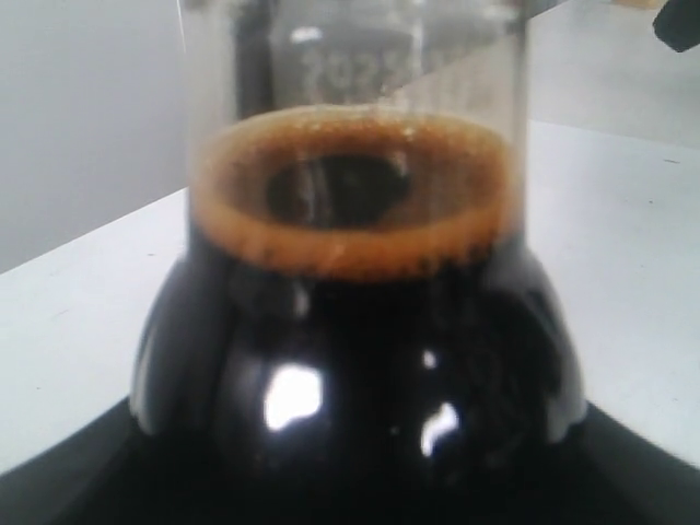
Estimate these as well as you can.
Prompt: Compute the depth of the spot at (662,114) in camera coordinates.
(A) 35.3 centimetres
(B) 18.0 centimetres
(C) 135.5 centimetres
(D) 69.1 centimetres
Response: (D) 69.1 centimetres

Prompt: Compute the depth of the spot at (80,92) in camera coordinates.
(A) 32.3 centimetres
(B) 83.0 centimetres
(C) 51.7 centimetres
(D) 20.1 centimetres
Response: (B) 83.0 centimetres

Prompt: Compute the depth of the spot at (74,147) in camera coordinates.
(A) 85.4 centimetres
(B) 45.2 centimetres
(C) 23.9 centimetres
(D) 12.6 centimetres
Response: (A) 85.4 centimetres

